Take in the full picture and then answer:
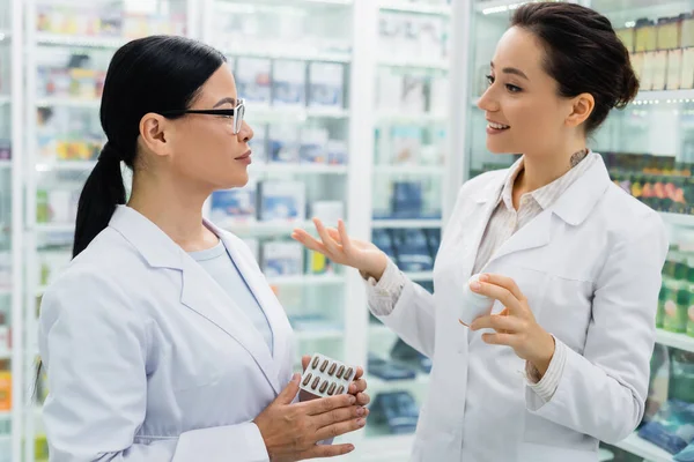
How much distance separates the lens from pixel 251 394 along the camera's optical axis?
4.91 ft

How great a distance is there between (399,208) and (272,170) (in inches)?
38.7

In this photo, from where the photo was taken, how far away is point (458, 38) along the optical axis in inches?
124

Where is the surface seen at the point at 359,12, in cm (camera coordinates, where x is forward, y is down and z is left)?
(452, -133, -7)

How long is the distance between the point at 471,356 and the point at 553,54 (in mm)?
723

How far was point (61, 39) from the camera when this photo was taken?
4.04 meters

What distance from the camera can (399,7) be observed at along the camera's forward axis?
475cm

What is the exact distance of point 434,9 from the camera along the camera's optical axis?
16.3 ft

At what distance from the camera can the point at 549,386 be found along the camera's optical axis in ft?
4.90

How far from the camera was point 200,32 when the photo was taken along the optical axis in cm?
422

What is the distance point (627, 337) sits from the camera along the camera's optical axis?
60.5 inches

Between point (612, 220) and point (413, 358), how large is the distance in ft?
11.8

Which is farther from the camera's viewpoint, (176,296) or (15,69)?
(15,69)

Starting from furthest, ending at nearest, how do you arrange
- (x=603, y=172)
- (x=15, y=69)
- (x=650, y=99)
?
(x=15, y=69), (x=650, y=99), (x=603, y=172)

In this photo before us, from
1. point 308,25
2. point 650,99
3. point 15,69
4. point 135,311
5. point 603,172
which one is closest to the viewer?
point 135,311

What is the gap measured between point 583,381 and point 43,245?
3532 mm

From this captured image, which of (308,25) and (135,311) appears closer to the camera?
(135,311)

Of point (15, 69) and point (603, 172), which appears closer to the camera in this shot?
point (603, 172)

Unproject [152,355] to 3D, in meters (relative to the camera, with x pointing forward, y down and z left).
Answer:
(1.39, 0.23, 0.36)

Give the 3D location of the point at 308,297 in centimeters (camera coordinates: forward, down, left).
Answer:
(512, 46, 27)

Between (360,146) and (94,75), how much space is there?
63.2 inches

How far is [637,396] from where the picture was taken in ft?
5.13

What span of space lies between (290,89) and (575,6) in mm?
3072
